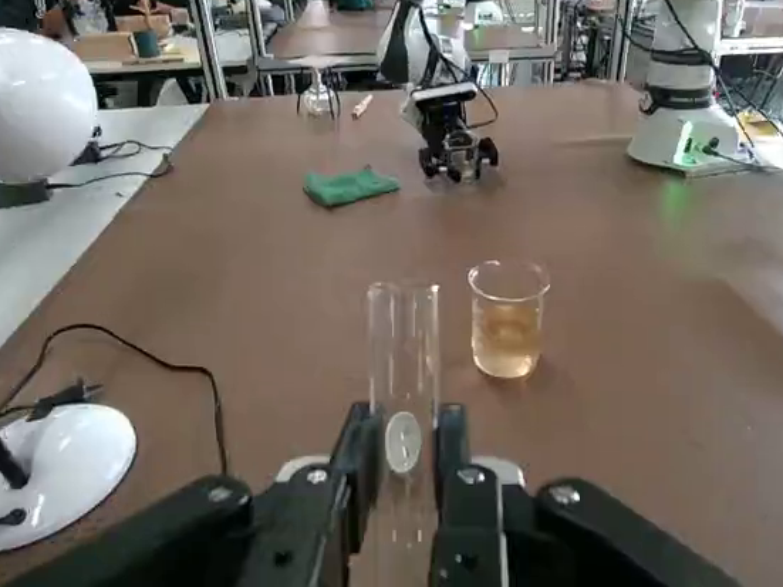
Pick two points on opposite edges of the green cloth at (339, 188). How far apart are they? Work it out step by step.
Physical span: about 15.9 cm
Edge pixels: (306, 191), (398, 183)
Apparent span = sqrt((398 - 306)^2 + (191 - 183)^2) = 92 px
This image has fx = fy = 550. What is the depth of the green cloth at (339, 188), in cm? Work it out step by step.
Depth = focal length * physical span / apparent span = 550 * 15.9 / 92 = 95.1 cm
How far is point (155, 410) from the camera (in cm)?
51.8
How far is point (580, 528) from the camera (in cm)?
9.3
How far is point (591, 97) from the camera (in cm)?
148.7
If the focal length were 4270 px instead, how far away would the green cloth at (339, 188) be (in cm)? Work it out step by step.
Depth = focal length * physical span / apparent span = 4270 * 15.9 / 92 = 738.0 cm
